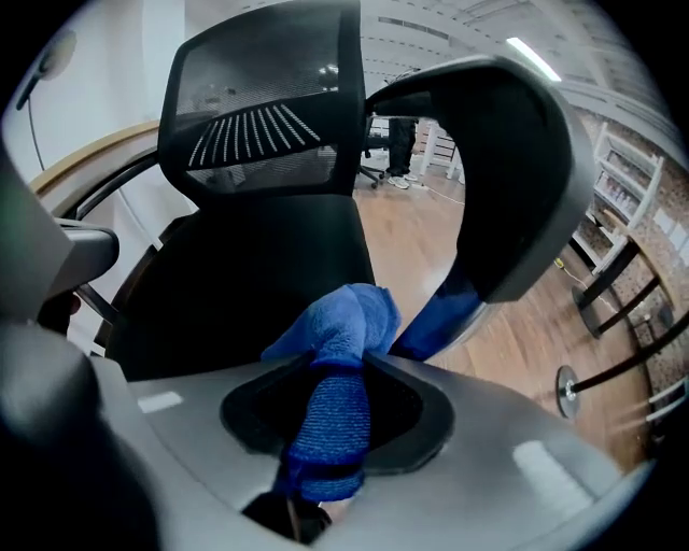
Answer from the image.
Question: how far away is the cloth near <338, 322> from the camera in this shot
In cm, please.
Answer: About 10.0 centimeters

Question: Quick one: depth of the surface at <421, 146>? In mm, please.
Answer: About 2268 millimeters

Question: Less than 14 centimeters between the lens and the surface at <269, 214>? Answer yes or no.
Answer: No

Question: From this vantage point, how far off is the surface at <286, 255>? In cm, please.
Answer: About 24.9 centimeters

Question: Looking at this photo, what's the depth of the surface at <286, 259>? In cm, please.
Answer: About 24.3 centimeters

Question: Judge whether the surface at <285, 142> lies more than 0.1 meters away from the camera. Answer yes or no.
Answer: Yes

